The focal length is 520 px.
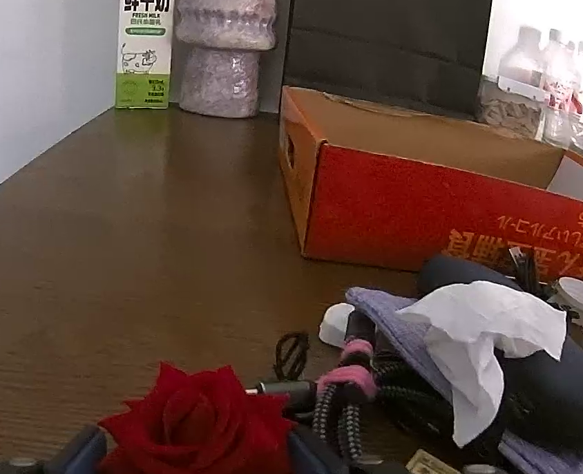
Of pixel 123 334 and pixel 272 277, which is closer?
pixel 123 334

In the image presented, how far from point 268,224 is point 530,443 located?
231mm

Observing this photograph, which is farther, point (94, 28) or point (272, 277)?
point (94, 28)

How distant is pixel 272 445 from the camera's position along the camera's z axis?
124mm

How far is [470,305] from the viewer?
0.562 ft

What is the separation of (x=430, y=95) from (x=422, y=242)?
401 mm

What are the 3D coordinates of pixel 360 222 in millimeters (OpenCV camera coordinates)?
(40, -9, 298)

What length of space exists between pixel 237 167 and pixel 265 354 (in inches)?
10.60

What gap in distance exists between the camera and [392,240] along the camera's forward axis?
30.5 cm

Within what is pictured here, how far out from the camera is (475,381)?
0.151 m

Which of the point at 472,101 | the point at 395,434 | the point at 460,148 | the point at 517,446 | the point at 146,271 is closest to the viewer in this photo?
the point at 517,446

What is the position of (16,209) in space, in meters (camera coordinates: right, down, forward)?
(-0.188, -0.024, 0.321)

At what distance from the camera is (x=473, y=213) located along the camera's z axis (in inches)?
11.78

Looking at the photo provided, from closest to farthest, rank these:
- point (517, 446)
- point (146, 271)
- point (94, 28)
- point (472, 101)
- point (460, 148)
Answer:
point (517, 446)
point (146, 271)
point (460, 148)
point (472, 101)
point (94, 28)

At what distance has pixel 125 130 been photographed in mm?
542

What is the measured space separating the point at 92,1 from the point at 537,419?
772 millimetres

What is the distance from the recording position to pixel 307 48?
2.046ft

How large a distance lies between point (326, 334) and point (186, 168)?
0.254m

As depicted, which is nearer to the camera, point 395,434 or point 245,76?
point 395,434

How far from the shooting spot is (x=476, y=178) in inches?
11.35

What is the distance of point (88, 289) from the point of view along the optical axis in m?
0.245

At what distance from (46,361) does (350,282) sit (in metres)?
0.171

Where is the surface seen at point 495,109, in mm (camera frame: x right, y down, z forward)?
(282, -178, 654)
